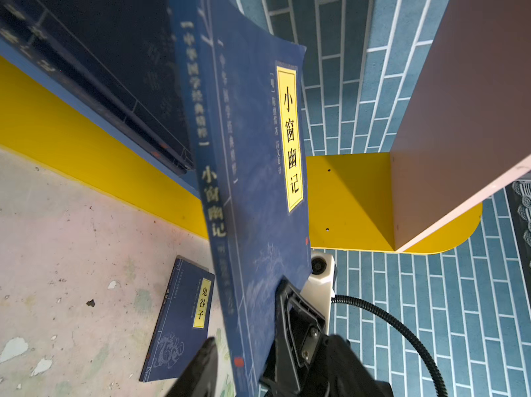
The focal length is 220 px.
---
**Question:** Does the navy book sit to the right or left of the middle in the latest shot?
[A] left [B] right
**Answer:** [A] left

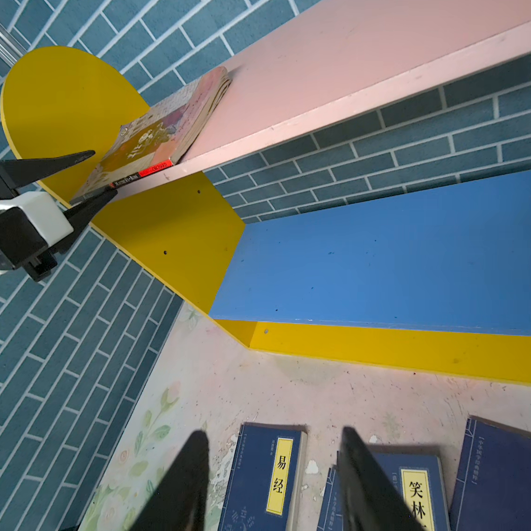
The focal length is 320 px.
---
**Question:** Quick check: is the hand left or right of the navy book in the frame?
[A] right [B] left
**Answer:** [B] left

